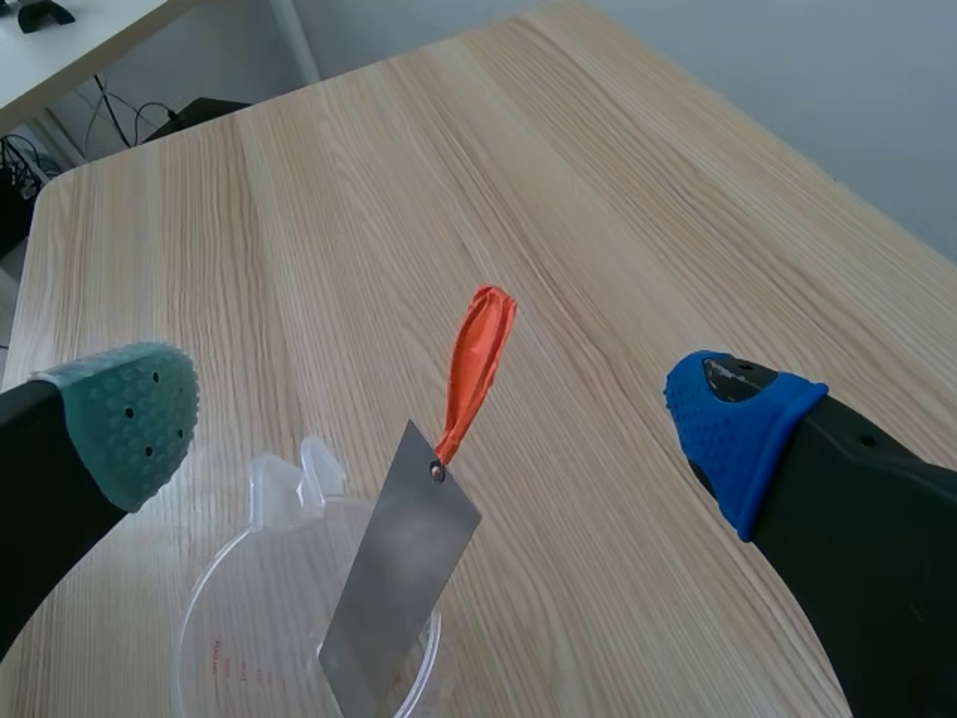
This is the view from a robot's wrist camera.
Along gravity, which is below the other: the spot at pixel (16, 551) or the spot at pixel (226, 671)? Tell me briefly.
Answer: The one that's lower is the spot at pixel (226, 671).
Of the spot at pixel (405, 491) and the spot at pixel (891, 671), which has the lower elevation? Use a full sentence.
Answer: Of the spot at pixel (405, 491) and the spot at pixel (891, 671), the spot at pixel (405, 491) is lower.
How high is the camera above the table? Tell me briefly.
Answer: The camera is 283 millimetres above the table.
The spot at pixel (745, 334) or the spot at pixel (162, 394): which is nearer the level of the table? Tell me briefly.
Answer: The one that's lower is the spot at pixel (745, 334).
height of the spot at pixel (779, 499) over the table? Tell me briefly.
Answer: The spot at pixel (779, 499) is 195 millimetres above the table.
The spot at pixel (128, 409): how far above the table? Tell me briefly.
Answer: The spot at pixel (128, 409) is 214 millimetres above the table.
